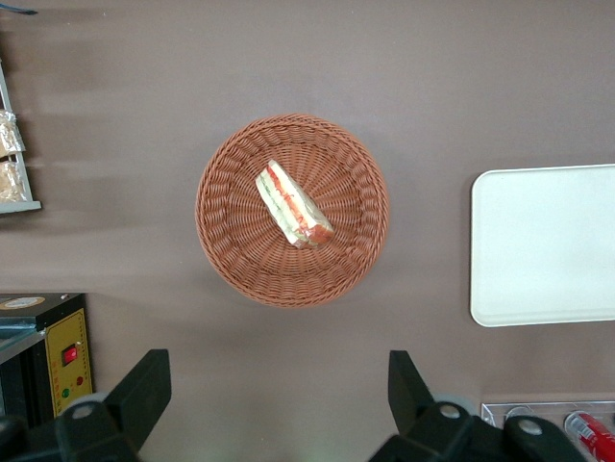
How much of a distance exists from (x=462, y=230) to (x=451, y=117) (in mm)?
184

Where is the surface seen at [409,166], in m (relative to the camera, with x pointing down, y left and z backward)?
(-0.112, -0.162, -0.607)

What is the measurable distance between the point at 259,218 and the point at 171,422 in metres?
0.411

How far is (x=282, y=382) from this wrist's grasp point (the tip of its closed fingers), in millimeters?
542

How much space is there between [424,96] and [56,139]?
1.963ft

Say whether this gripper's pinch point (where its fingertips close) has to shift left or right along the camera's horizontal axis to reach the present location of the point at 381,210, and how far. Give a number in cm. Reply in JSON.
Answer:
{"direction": "right", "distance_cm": 12.0}

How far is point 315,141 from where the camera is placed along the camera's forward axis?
57.8 cm

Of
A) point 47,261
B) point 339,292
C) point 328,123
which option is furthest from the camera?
point 47,261

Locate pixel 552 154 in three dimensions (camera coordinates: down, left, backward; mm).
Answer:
(-133, -394, -603)

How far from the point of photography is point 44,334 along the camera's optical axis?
1.762 ft

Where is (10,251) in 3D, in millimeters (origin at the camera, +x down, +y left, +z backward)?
(26, 510, -630)

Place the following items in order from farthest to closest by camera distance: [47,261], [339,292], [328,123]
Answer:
1. [47,261]
2. [339,292]
3. [328,123]

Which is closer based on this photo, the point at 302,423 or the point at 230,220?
the point at 230,220

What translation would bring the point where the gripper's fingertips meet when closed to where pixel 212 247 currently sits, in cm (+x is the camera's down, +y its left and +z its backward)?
(-3.4, 13.9, -41.7)

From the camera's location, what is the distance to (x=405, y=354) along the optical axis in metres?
0.140

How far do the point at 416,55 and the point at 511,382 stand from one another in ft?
1.913

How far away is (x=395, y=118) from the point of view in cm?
59.6

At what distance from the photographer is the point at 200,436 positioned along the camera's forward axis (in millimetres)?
678

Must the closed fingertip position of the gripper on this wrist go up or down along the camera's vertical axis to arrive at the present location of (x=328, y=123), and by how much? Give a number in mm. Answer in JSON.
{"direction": "up", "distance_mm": 215}

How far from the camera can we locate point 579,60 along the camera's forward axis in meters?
0.582

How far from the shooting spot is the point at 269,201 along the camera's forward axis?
54.0 cm

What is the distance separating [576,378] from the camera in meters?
0.660

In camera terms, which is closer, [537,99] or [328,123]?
[328,123]

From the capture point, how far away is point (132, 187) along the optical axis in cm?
61.3

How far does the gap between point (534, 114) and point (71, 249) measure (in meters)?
0.797

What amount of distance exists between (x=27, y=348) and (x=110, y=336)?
146 millimetres
